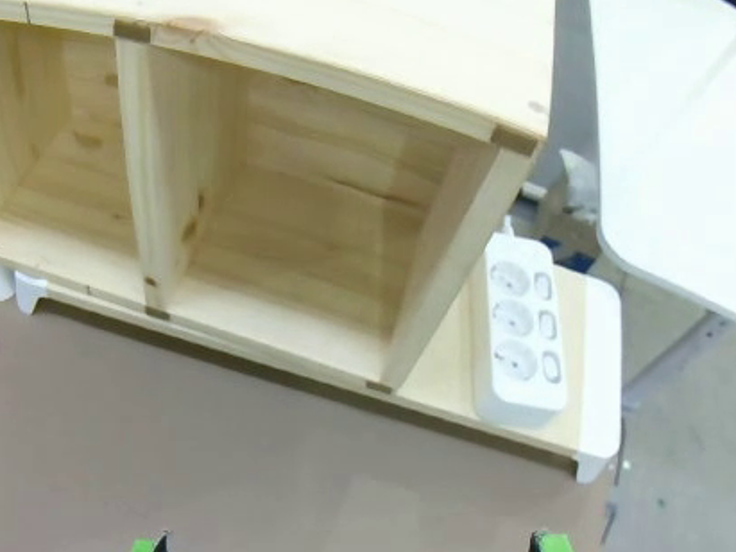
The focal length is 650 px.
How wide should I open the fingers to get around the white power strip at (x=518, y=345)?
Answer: 78 mm.
